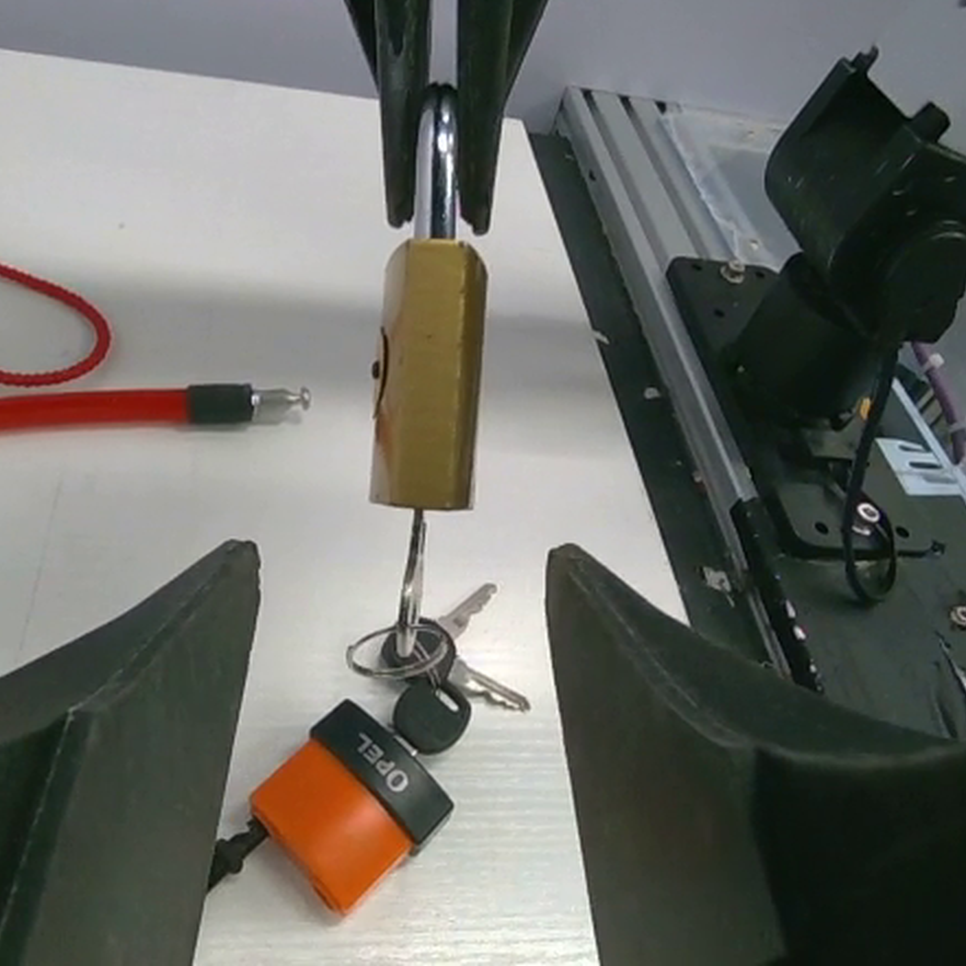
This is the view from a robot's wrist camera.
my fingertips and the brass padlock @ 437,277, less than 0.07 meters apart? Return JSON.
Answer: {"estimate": true}
